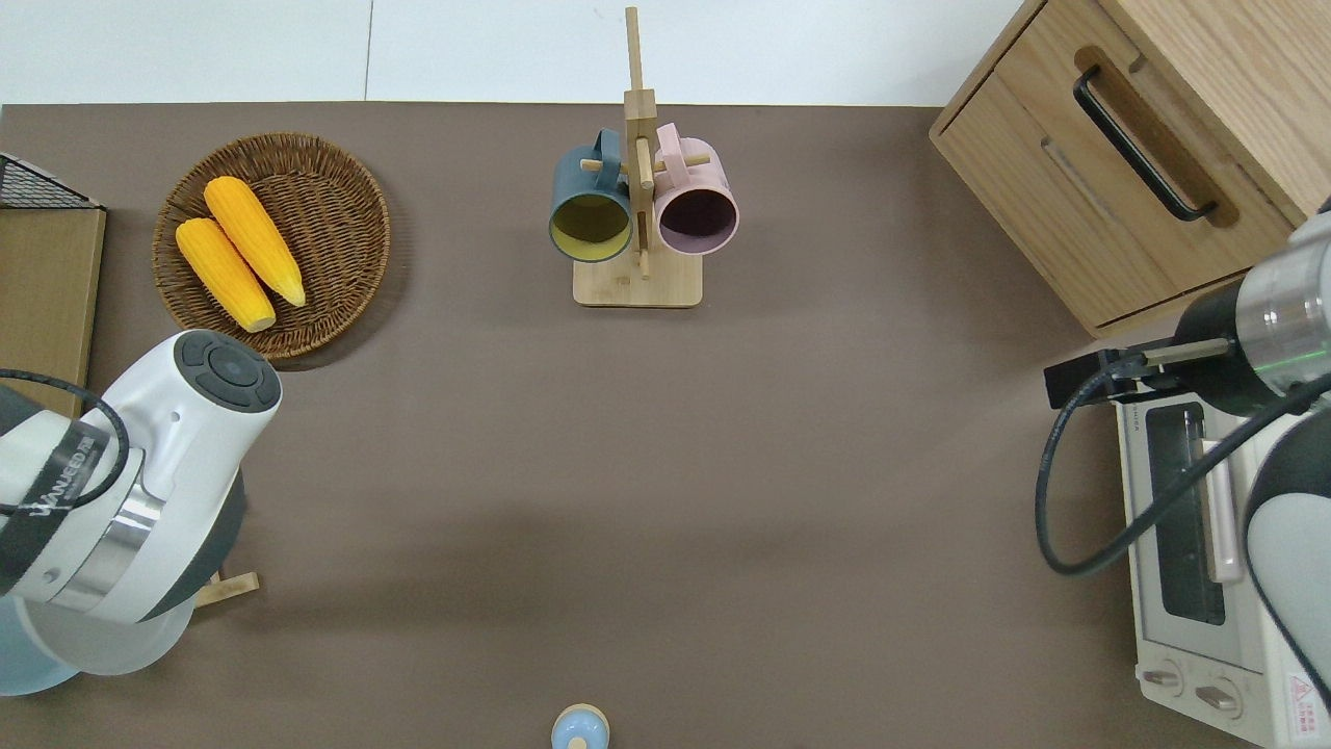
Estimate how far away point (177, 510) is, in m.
0.42
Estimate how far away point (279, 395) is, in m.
0.48
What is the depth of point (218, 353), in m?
0.46
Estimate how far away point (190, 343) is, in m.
0.45
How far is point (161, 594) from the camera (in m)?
0.41
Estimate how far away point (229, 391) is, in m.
0.45
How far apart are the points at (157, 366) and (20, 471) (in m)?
0.09
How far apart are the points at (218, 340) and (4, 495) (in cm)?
14.0
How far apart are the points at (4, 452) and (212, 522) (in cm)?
10.6
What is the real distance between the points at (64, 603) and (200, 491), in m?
0.08
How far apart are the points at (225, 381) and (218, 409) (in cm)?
2.0
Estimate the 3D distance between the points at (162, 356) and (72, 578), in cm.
13.3
